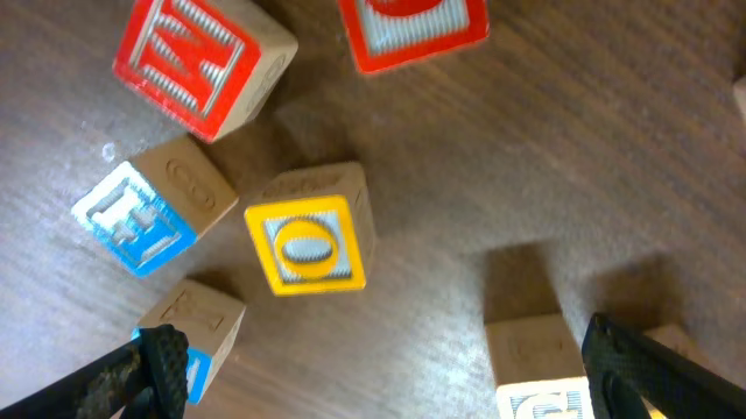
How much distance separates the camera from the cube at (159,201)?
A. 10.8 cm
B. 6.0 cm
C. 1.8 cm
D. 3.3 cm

A. 10.8 cm

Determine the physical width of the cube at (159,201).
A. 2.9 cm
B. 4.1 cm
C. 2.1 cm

B. 4.1 cm

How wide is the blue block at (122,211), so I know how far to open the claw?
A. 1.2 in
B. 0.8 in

A. 1.2 in

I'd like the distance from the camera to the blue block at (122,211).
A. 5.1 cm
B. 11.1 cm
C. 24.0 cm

B. 11.1 cm

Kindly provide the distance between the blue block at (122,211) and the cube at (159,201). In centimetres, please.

1.3 cm.

